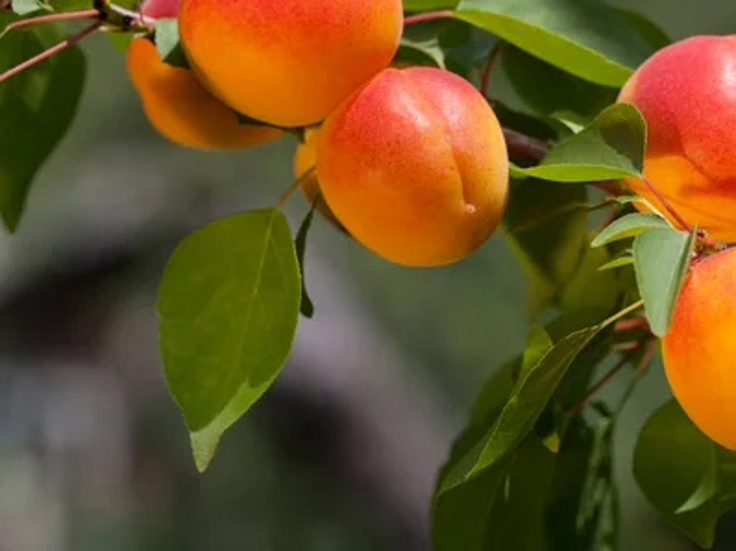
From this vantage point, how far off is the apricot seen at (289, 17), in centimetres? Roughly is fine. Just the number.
42

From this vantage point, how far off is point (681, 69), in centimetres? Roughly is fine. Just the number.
44

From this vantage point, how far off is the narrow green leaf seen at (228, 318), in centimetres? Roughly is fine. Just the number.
45

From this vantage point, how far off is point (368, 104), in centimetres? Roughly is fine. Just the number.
43

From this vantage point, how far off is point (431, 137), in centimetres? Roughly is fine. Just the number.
42

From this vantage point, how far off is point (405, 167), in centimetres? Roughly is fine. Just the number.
42

